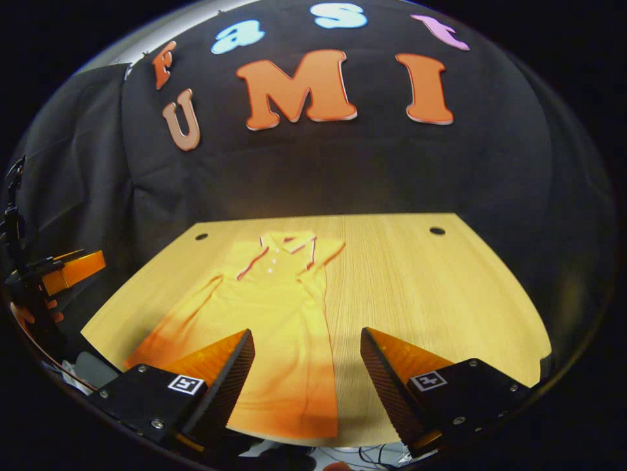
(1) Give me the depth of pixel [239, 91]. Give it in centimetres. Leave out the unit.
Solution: 51.4
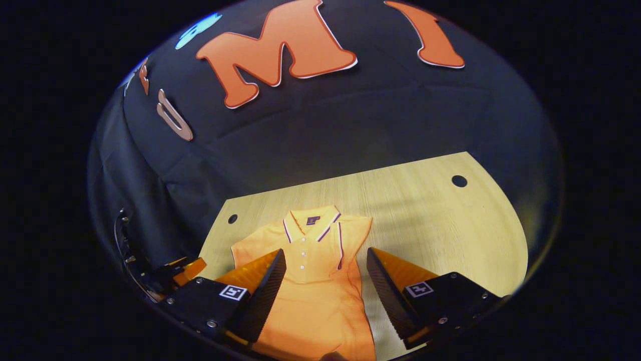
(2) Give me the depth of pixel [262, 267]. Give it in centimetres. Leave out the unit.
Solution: 10.6
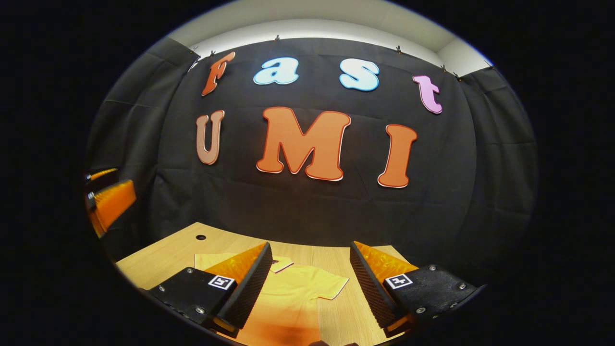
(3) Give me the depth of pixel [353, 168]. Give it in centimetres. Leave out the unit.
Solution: 60.6
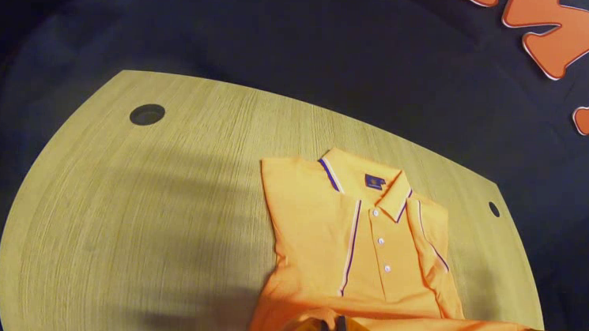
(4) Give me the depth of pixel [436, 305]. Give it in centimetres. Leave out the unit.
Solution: 26.2
